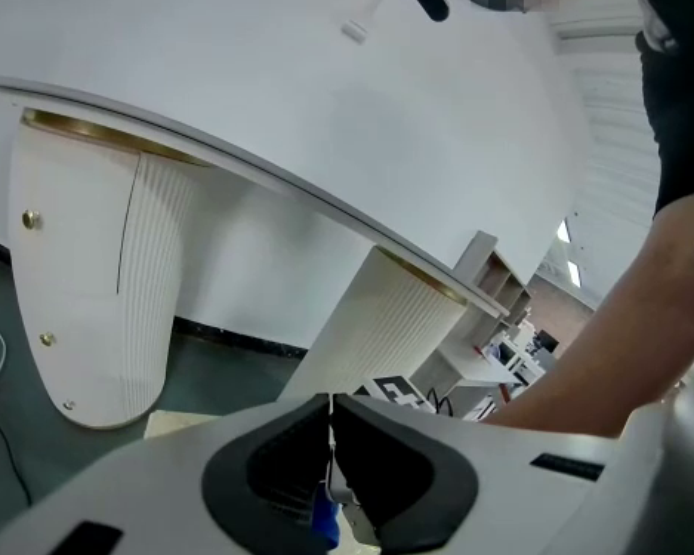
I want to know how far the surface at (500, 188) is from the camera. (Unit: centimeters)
Maybe 104.8 centimeters.

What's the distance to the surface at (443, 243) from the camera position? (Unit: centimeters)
The surface at (443, 243) sits about 105.5 centimeters away.

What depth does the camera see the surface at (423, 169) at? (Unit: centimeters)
Roughly 85.4 centimeters from the viewpoint.

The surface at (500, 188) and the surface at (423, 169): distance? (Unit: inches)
Close to 21.5 inches.

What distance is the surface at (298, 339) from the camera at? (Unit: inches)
Close to 40.4 inches.

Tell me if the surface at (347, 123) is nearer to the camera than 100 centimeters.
yes

